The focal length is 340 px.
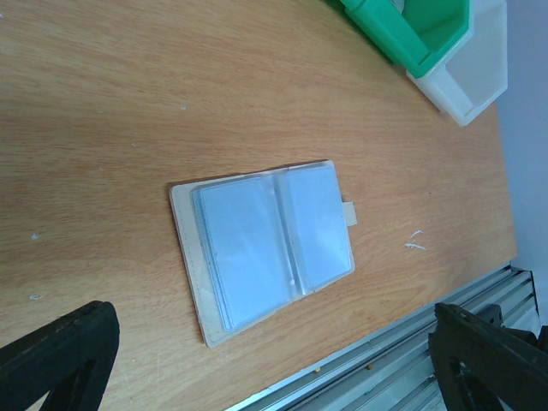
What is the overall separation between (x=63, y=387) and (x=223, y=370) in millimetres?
155

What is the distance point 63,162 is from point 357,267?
252mm

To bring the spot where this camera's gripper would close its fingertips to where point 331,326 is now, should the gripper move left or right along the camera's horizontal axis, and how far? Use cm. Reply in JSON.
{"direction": "right", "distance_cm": 5.1}

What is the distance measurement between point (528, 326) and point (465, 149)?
367mm

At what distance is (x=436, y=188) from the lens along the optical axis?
43.5 cm

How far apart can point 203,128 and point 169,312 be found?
0.120 metres

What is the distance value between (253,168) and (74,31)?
0.446ft

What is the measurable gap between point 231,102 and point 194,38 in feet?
0.161

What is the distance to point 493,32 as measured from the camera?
443mm

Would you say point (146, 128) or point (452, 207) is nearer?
point (146, 128)

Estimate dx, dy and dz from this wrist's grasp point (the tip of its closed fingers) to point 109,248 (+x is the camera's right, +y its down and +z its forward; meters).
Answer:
(-0.090, -0.009, 0.088)

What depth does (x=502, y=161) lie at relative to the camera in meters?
0.616

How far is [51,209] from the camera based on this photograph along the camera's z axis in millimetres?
169

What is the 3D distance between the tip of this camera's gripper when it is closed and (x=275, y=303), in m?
0.153

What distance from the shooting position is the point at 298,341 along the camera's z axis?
0.262m

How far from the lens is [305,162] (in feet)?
0.944

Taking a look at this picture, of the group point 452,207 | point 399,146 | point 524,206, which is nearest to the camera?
point 399,146

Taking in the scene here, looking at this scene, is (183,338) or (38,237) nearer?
(38,237)

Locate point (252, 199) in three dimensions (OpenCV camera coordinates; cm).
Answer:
(-1.4, -0.3, 23.9)

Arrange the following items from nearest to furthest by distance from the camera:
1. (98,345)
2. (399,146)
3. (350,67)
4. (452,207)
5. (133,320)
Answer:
1. (98,345)
2. (133,320)
3. (350,67)
4. (399,146)
5. (452,207)

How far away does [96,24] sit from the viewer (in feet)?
0.629

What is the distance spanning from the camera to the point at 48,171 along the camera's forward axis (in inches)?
6.67

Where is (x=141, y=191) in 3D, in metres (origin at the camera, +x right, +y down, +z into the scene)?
(-0.077, -0.007, 0.198)

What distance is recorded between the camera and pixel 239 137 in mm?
247

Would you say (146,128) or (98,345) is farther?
(146,128)

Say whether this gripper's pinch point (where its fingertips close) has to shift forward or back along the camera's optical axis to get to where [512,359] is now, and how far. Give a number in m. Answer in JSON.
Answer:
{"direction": "back", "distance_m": 0.032}

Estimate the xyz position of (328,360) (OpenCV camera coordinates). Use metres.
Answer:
(0.049, 0.134, 0.284)
